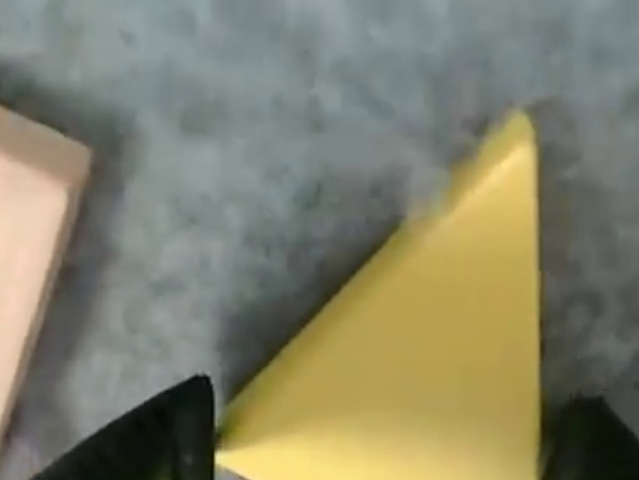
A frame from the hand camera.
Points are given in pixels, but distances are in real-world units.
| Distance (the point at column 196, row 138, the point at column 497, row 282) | 4.0 cm |
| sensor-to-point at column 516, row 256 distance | 9.3 cm |
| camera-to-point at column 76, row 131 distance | 9.5 cm |
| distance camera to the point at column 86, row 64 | 9.0 cm |
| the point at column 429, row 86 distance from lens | 8.8 cm |
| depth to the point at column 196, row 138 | 9.4 cm |
